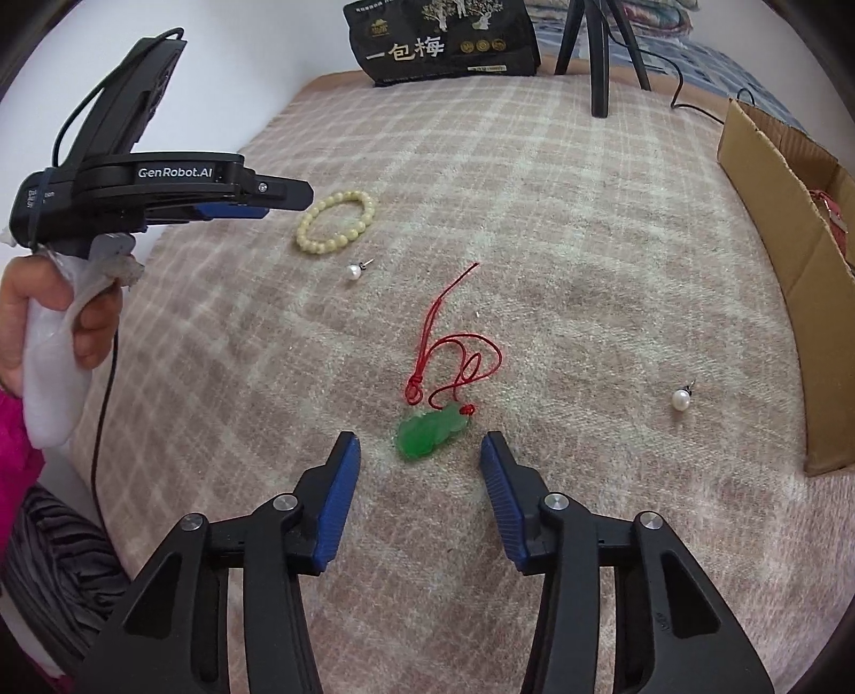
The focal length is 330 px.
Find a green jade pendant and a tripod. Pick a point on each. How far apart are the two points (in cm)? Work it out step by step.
Green jade pendant: pixel (422, 432), depth: about 13.0 cm
Tripod: pixel (598, 102), depth: about 20.1 cm
Gap in the image plane: about 30.9 cm
Depth gap = 20.1 - 13.0 = 7.1 cm
Total distance = sqrt(gap in the image plane^2 + depth gap^2) = sqrt(30.9^2 + 7.1^2) = 31.7 cm
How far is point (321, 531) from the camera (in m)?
0.068
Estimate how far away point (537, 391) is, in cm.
12.4
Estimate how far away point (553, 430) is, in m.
0.116
